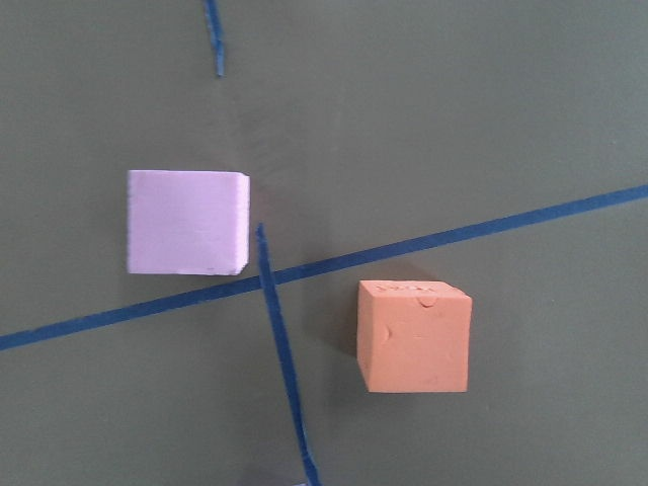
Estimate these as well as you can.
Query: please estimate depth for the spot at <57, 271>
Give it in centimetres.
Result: 35 centimetres
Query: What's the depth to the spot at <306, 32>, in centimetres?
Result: 34 centimetres
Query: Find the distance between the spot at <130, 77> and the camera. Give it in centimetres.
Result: 34 centimetres
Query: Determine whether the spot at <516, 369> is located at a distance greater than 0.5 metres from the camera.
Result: No
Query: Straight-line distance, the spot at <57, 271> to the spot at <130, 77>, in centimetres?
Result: 15 centimetres
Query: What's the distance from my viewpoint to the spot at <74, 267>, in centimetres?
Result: 35 centimetres
